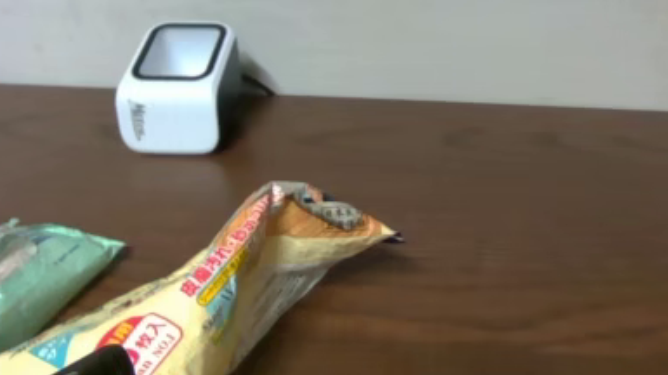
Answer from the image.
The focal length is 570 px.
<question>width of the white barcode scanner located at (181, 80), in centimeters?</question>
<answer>Close to 10.1 cm.</answer>
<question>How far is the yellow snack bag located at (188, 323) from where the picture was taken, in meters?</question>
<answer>Around 0.235 m.</answer>
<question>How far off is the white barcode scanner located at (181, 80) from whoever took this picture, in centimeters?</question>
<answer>Roughly 47.8 cm from the viewpoint.</answer>
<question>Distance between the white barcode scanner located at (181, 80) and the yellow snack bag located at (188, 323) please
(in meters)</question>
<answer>That's roughly 0.302 m.</answer>
